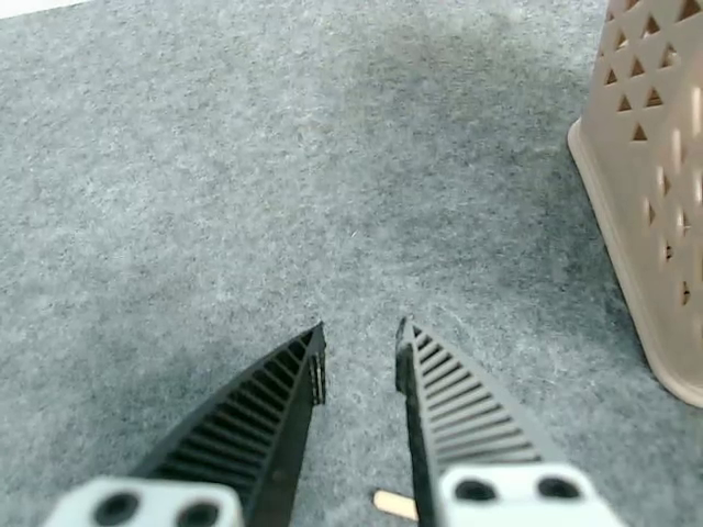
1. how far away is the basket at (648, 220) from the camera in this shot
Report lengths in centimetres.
16.9 centimetres
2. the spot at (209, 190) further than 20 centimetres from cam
yes
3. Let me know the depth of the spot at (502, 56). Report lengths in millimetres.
272 millimetres
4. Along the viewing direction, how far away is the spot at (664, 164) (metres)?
0.154 metres
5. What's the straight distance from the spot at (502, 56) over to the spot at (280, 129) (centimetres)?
12.8 centimetres
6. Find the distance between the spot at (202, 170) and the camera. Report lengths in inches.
10.4 inches
